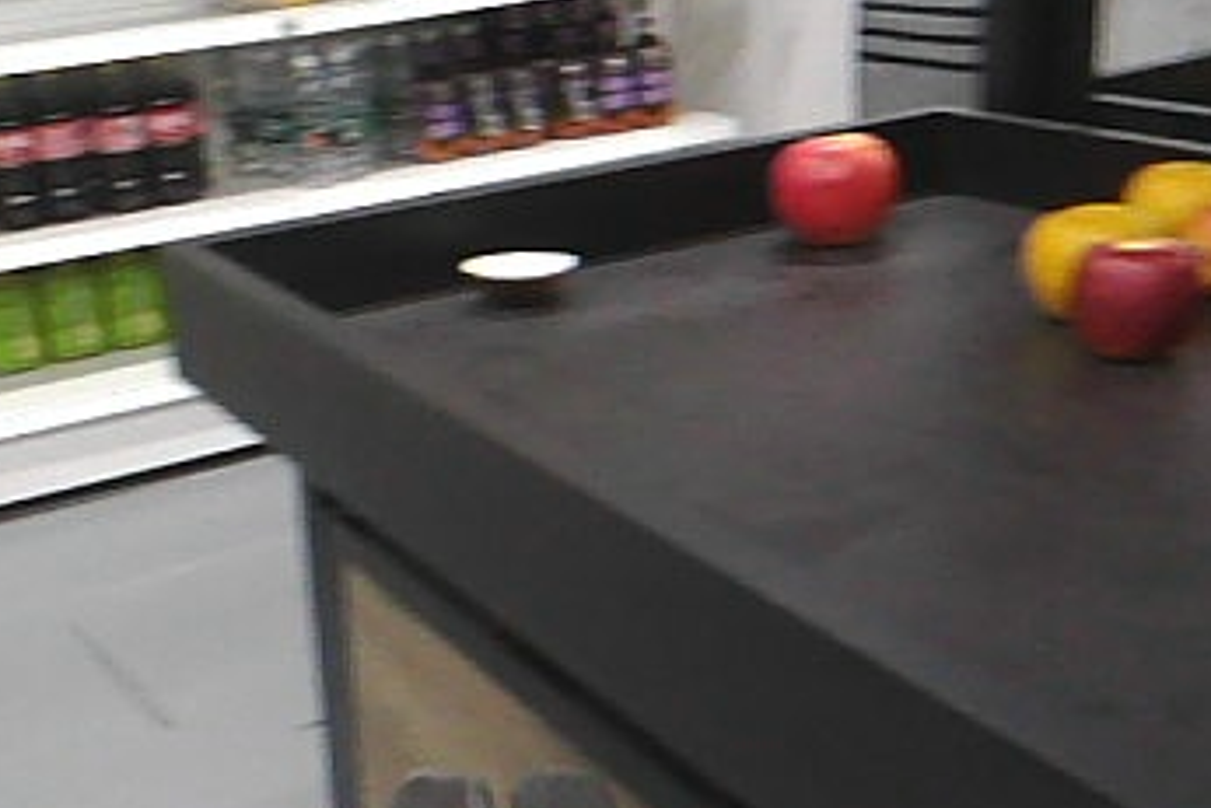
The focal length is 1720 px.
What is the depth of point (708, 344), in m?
1.147
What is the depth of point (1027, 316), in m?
1.154
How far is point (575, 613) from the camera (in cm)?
76.9
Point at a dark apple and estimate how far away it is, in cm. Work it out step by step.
Pixel: (834, 183)
Opposite edges: (771, 188), (897, 188)
Span in pixels = 897 - 771 = 126 px
Actual span ~ 9.8 cm
Depth = focal length * actual span / span in pixels = 1720 * 9.8 / 126 = 133.8 cm
